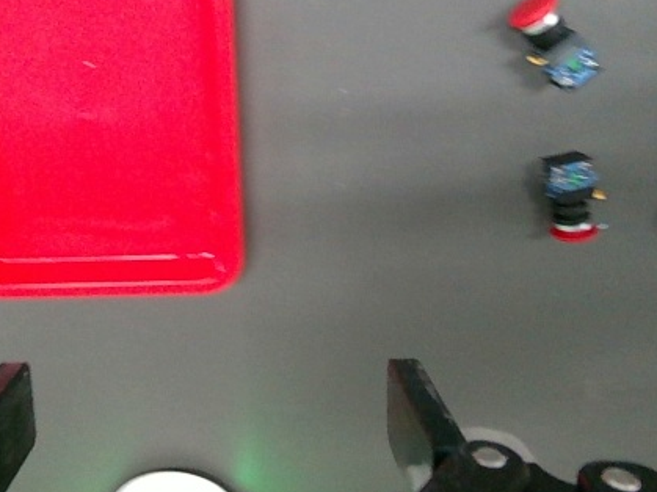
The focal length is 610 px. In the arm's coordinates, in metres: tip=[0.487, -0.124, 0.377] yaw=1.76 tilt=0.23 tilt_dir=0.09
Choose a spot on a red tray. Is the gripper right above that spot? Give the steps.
Red tray: at (65, 101)
Going straight down, the gripper lands at: (247, 106)
Gap right in the image ≈ -0.158 m
Gap up in the image ≈ 0.009 m
Image right, in the arm's axes = (cos(yaw), sin(yaw)) = (cos(1.76), sin(1.76)) = (-0.188, 0.982)
Image up, in the arm's axes = (-sin(yaw), cos(yaw)) = (-0.982, -0.188)
Move = gap right × image right + gap up × image up = -0.158 × (-0.188, 0.982) + 0.009 × (-0.982, -0.188) = (0.021, -0.157) m
New position = tip + move = (0.487, -0.124) + (0.021, -0.157) = (0.508, -0.281) m
Distance to move = √(0.021² + (-0.157)²) = 0.158 m
Lined up (within 0.02 m)? 0.158 ≥ 0.02, so no
